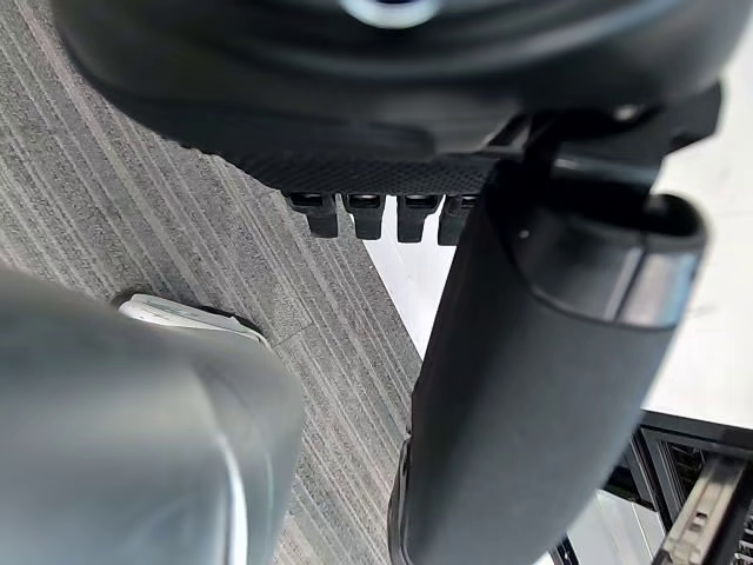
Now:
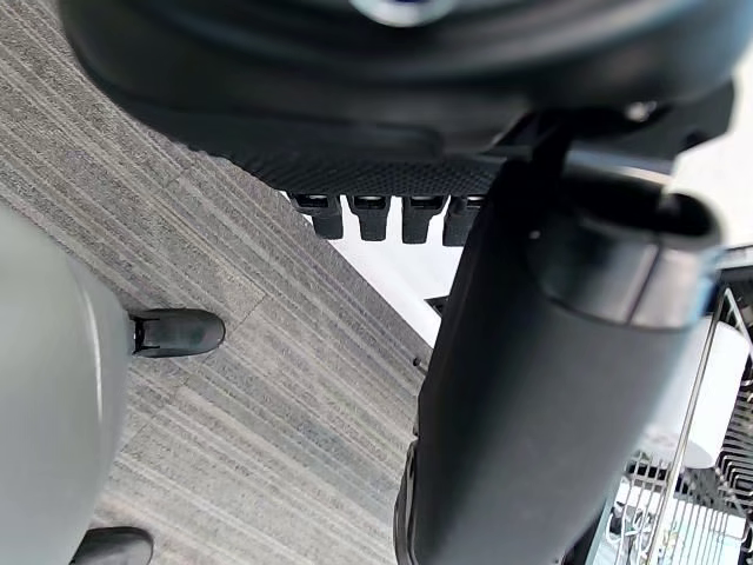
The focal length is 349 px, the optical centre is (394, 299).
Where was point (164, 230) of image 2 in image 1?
[242, 235]
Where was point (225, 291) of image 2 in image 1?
[276, 308]
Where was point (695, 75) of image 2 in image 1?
on the gripper
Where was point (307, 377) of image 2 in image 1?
[323, 417]
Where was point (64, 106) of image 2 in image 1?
hidden
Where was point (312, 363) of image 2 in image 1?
[333, 404]
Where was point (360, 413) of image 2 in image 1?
[363, 473]
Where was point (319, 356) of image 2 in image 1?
[342, 399]
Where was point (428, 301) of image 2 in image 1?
hidden
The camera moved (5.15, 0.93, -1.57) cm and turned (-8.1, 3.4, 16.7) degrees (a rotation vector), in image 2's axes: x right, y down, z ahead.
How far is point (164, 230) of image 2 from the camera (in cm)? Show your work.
Same point in image 1: (242, 235)
Lens distortion: small
With the camera's turn undone = (242, 235) rotated by (8.1, -3.4, -16.7) degrees = (192, 233)
Disparity in x = 192 − 164 = 28 px
Pixels from centre = 192 − 394 = -202 px
Depth = (focal length × move right − pixels from centre × move ahead) / disparity = (349 × 5.15 − (-202) × (-1.57)) / 28 = (1797.35 − 317.14) / 28 = 1480.21 / 28 = 52.9 cm
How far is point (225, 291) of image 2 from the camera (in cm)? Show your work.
Same point in image 1: (276, 308)
Lens distortion: small
With the camera's turn undone = (276, 308) rotated by (8.1, -3.4, -16.7) degrees = (253, 296)
Disparity in x = 253 − 225 = 28 px
Pixels from centre = 253 − 394 = -141 px
Depth = (focal length × move right − pixels from centre × move ahead) / disparity = (349 × 5.15 − (-141) × (-1.57)) / 28 = (1797.35 − 221.37) / 28 = 1575.98 / 28 = 56.3 cm
